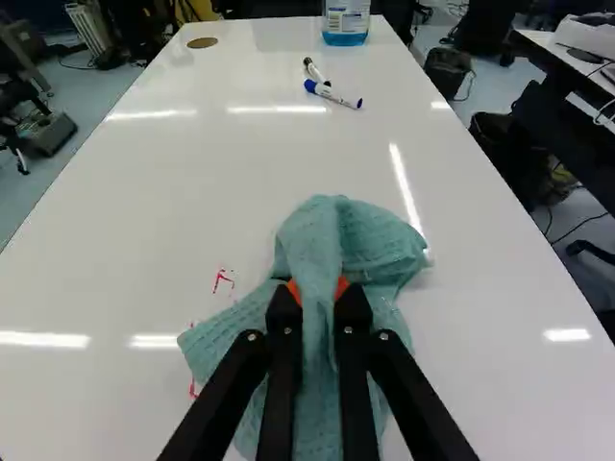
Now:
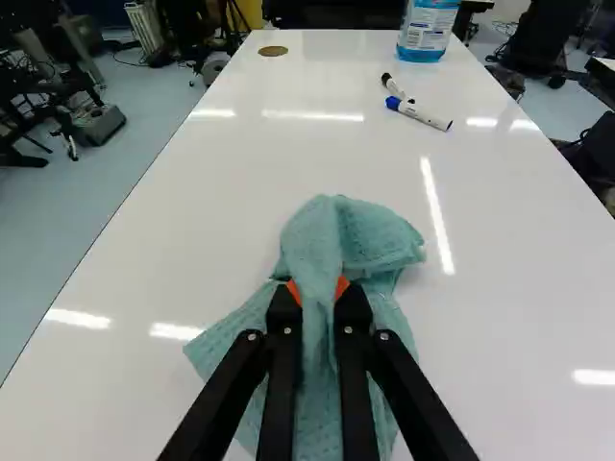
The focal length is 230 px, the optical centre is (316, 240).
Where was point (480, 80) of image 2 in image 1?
[403, 60]
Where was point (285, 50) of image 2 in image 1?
[215, 41]
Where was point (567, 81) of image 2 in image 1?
[516, 58]
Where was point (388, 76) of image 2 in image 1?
[309, 60]
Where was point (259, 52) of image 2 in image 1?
[188, 44]
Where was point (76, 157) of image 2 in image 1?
[26, 171]
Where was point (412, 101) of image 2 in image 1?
[328, 83]
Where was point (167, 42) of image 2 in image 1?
[115, 42]
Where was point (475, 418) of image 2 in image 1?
hidden
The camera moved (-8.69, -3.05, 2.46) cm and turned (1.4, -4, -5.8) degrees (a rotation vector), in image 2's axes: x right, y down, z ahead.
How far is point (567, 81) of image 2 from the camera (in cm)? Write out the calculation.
In image 1: (516, 58)
Lens distortion: too large to triangulate
Depth ~ 242.6 cm
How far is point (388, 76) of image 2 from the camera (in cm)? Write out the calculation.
In image 1: (309, 60)
Lens distortion: small
Without the rotation = (309, 60) rotated by (-1.4, 4, 5.8) degrees = (343, 69)
Shift in x = 343 - 388 = -45 px
Pixels from centre = 343 - 316 = 27 px
Depth = (focal length * move right - pixels from centre * move ahead) / shift = (230 * (-8.69) - 27 * 2.46) / (-45) = (-1998.7 - 66.42) / (-45) = -2065.12 / (-45) = 45.9 cm
